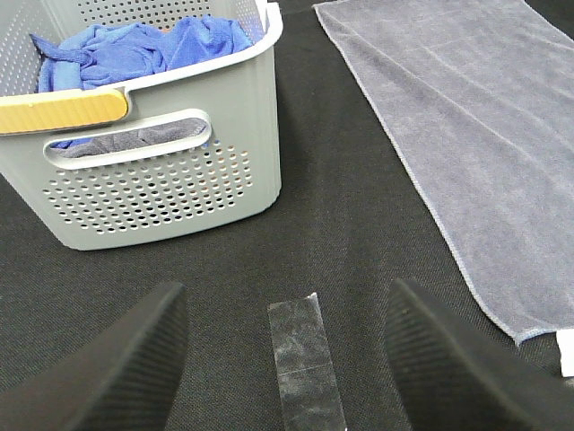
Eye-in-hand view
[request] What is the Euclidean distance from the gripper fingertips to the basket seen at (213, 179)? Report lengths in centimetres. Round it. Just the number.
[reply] 29
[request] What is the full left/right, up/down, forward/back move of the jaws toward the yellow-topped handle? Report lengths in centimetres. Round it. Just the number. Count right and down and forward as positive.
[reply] -14, -2, 20
